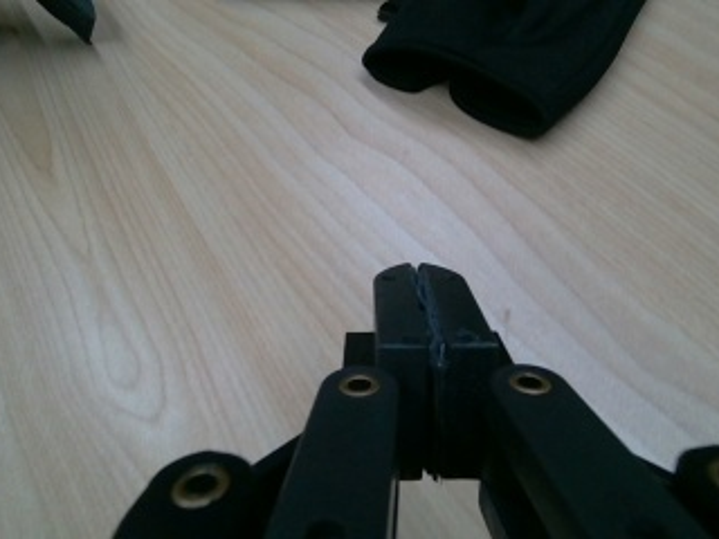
1. The point seen at (511,52) nearer to the lens than the spot at (652,396)? Return a boolean.
false
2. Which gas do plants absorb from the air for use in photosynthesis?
Carbon dioxide
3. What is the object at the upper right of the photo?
It appears to be a black fabric item with open, rounded ends, possibly a garment or a glove.
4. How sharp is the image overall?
The image is somewhat soft and grainy, with limited fine detail.
5. Which is farther away in this picture, the spot at (106,81) or the spot at (255,227)?
the spot at (106,81)
6. Range to the spot at (243,135)?
approximately 201 millimeters
7. Which of the spot at (230,52) and the spot at (672,351) is at the front, depth-wise?
the spot at (672,351)
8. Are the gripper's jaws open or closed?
Closed
